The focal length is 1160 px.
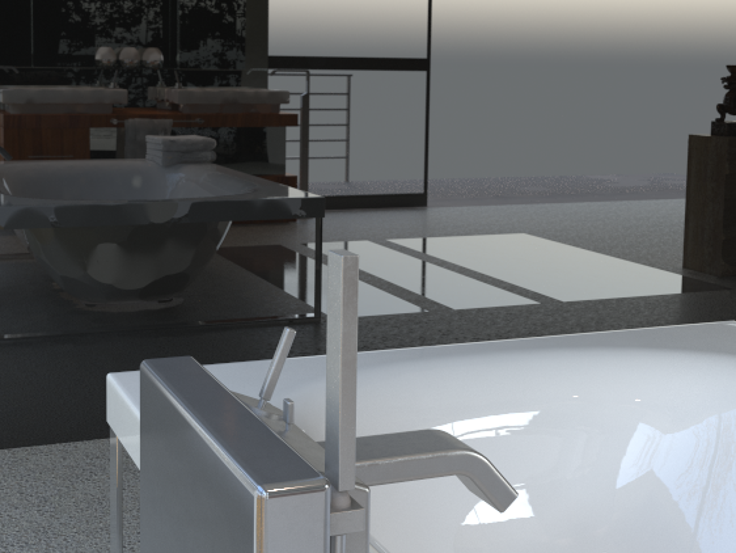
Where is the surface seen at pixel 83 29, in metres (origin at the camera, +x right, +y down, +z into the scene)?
(-0.75, -0.65, 2.98)

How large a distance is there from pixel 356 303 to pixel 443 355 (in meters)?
1.24

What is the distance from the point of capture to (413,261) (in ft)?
11.4

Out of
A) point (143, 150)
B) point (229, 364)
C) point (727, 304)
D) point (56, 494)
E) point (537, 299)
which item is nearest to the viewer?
point (229, 364)

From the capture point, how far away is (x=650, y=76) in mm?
3719

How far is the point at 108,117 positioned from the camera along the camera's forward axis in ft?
9.99

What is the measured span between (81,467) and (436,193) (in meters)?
1.29

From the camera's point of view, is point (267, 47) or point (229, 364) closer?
point (229, 364)

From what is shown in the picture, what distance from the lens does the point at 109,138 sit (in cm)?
306

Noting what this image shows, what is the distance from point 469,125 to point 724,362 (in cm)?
149

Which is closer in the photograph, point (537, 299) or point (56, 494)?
point (56, 494)

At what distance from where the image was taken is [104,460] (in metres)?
3.03

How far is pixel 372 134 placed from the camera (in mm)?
3364

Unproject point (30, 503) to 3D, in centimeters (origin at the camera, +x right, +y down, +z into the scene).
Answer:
(-79, 53, 273)

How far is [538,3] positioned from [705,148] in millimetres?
795

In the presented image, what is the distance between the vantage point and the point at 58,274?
3069 mm

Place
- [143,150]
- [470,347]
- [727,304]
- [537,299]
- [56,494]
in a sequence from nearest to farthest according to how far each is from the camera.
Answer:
1. [470,347]
2. [56,494]
3. [143,150]
4. [537,299]
5. [727,304]

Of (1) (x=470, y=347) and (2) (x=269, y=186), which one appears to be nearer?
(1) (x=470, y=347)

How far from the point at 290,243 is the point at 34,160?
2.48 ft

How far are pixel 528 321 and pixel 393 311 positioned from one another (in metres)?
0.47

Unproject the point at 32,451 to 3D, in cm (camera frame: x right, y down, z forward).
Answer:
(-89, 46, 308)

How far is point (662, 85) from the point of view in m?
3.74

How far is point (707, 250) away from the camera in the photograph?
3.93 metres
